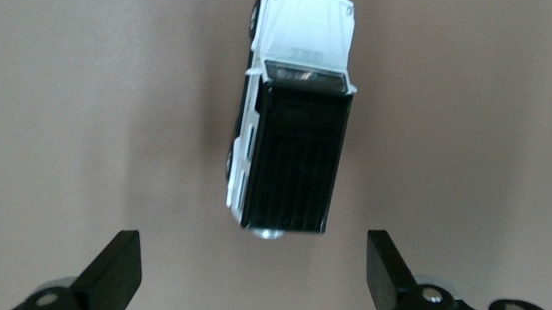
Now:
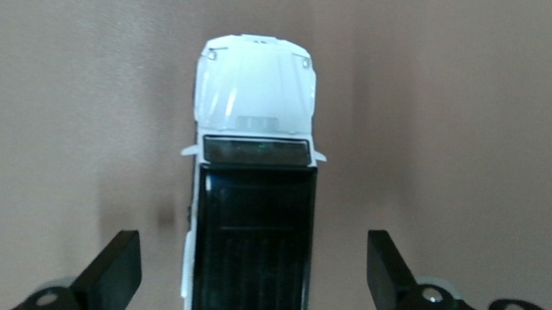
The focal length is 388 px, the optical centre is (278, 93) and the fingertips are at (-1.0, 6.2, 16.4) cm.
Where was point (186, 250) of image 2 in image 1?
[234, 152]
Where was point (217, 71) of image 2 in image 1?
[278, 8]
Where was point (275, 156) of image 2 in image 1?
[319, 83]
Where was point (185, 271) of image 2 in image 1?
[233, 167]
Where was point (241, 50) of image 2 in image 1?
out of view
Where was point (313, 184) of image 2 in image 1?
[348, 108]
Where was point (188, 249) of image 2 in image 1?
[236, 151]
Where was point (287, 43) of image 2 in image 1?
out of view
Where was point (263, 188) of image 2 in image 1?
[310, 106]
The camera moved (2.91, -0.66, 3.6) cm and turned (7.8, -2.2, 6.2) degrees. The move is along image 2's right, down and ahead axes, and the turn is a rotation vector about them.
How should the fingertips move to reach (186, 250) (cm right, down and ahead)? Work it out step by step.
Match in image 1: (234, 152)
Lens distortion: small
Corrected for the turn = (234, 152) rotated by (-7.8, 2.2, -6.2) degrees = (258, 211)
Disparity in x = 258 − 186 = 72 px
Pixels from centre = 258 − 278 = -20 px
Depth = (focal length × move right − pixels from centre × move ahead) ÷ disparity = (388 × 2.91 − (-20) × 3.6) ÷ 72 = (1129.08 − (-72)) ÷ 72 = 1201.08 ÷ 72 = 16.7 cm
Right of the camera = (x − centre x) × depth ÷ focal length = (186 − 278) × 16.7 ÷ 388 = -4.0 cm
Down from the camera = (y − centre y) × depth ÷ focal length = (250 − 93) × 16.7 ÷ 388 = 6.8 cm
From the fingertips = (right, down, depth) − fingertips = (-4.0, 6.8, 16.7) − (-1.0, 6.2, 16.4) = (-3.0, 0.6, 0.3) cm
Would the fingertips close on that exact spot? maybe
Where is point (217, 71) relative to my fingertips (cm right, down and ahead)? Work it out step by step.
Match in image 1: (278, 8)
Lens distortion: small
Corrected for the turn = (278, 8) rotated by (-7.8, 2.2, -6.2) degrees = (287, 62)
Disparity in x = 287 − 217 = 70 px
Pixels from centre = 287 − 278 = 9 px
Depth = (focal length × move right − pixels from centre × move ahead) ÷ disparity = (388 × 2.91 − 9 × 3.6) ÷ 70 = (1129.08 − 32.4) ÷ 70 = 1096.68 ÷ 70 = 15.7 cm
Right of the camera = (x − centre x) × depth ÷ focal length = (217 − 278) × 15.7 ÷ 388 = -2.5 cm
Down from the camera = (y − centre y) × depth ÷ focal length = (71 − 93) × 15.7 ÷ 388 = -0.9 cm
From the fingertips = (right, down, depth) − fingertips = (-2.5, -0.9, 15.7) − (-1.0, 6.2, 16.4) = (-1.5, -7.1, -0.7) cm
Would the fingertips close on that exact spot? no
